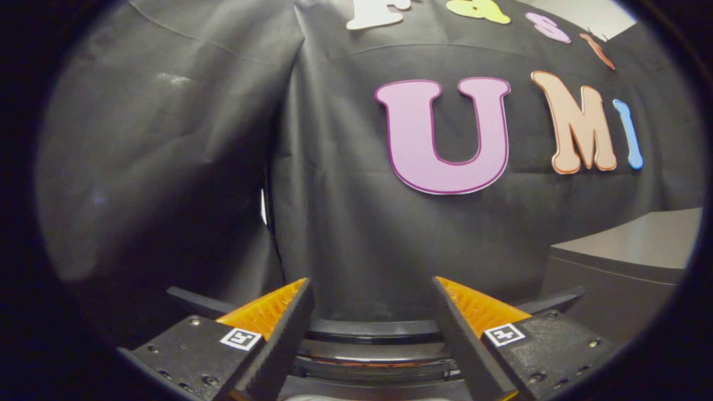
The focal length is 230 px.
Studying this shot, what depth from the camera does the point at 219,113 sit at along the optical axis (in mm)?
283

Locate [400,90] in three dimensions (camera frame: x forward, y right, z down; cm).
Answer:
(39.2, 8.2, -24.4)

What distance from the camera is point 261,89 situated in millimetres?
348

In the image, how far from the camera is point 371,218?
40.1 centimetres

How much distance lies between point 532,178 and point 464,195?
150mm

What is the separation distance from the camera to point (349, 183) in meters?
0.411

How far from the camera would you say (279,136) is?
400 millimetres

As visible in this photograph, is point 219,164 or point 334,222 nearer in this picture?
point 219,164

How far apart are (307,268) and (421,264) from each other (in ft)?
0.674

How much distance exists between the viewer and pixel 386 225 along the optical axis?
1.298 ft

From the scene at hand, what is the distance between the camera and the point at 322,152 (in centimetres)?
41.6

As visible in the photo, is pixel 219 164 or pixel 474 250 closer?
pixel 219 164

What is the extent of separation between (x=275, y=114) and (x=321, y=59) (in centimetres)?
18.2

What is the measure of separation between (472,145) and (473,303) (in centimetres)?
35.5

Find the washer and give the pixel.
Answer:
(370,377)

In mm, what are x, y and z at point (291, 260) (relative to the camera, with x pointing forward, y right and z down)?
(401, -123, 128)

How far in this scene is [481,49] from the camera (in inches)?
13.86

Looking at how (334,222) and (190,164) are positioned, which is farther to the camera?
(334,222)
